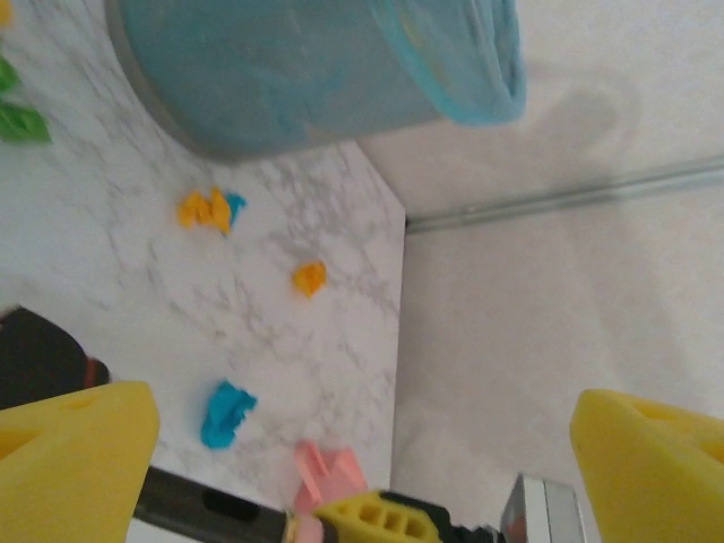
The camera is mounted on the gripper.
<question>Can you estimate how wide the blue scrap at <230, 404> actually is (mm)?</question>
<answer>about 33mm</answer>
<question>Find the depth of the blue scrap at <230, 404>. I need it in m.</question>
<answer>about 0.394m</answer>
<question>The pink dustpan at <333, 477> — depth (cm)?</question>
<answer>about 53.7cm</answer>
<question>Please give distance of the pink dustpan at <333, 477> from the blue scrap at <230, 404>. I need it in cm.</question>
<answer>about 21.2cm</answer>
